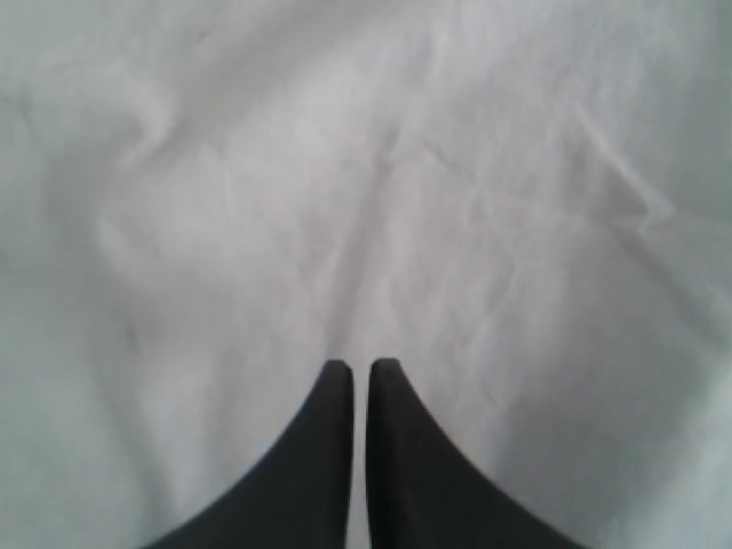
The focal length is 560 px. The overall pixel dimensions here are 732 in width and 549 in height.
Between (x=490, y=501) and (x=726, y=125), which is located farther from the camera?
(x=726, y=125)

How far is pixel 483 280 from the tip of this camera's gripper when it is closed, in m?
0.044

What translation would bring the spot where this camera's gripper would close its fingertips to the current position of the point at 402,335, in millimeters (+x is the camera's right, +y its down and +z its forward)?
(10, -10, 28)

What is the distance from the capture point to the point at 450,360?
14.6cm

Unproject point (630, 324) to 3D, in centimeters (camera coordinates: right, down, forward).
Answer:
(6.4, 1.7, 13.6)

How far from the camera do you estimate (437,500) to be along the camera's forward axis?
6.9cm

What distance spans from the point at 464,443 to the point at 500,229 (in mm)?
55

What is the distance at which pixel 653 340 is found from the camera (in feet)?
0.444

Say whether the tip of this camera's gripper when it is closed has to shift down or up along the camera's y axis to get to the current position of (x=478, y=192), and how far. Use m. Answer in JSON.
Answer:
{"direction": "up", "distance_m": 0.047}

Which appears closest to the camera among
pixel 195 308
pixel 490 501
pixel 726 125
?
pixel 490 501

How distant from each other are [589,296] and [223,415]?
104mm

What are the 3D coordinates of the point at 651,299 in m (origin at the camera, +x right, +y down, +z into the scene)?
(0.068, 0.011, 0.135)

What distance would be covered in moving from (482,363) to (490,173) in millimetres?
48

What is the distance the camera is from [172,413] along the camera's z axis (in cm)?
16.4

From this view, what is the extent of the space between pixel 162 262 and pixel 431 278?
0.077 m

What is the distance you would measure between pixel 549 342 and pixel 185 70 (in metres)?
0.121

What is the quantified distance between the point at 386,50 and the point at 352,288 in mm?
62

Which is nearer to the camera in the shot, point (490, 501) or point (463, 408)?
point (490, 501)

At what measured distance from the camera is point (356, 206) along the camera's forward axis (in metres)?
0.149

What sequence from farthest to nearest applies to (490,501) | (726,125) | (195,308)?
(195,308) > (726,125) > (490,501)

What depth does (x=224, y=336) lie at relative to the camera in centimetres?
15.8

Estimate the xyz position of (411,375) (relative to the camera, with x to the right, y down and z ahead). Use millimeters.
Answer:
(12, 32, 148)

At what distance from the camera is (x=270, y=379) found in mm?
156

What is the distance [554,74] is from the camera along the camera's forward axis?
13.2cm

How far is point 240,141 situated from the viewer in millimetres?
155

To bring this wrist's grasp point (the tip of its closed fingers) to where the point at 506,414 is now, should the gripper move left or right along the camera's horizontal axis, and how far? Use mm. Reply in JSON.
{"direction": "right", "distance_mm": 37}
